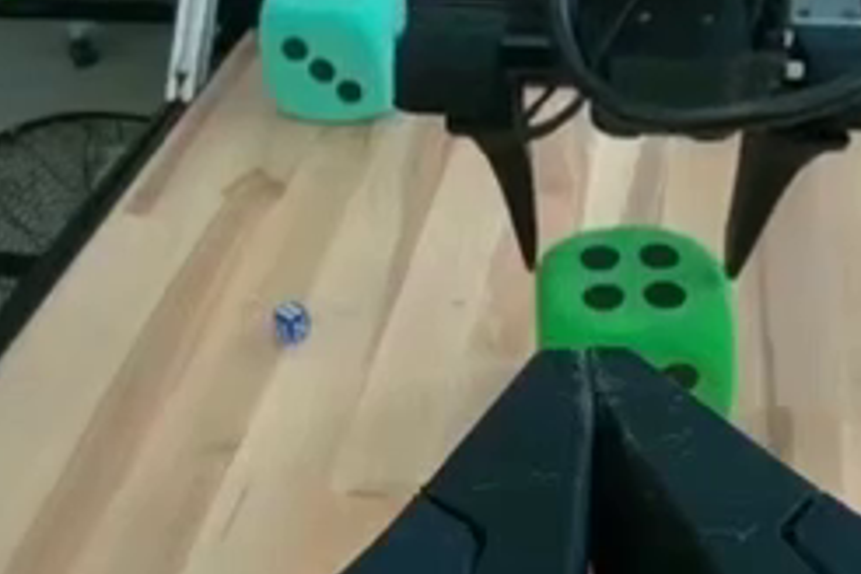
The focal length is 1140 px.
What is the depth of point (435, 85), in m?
0.41
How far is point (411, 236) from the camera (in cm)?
63.5
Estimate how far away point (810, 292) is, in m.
0.58
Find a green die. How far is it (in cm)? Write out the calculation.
Position in the image: (635, 292)
Edges: (540, 264), (734, 336)
Apparent span = √((734 − 540)² + (336 − 264)²) = 207 px
Physical span ≈ 8.7 cm
Distance = focal length × physical span ÷ apparent span = 1140 × 8.7 ÷ 207 = 47.9 cm
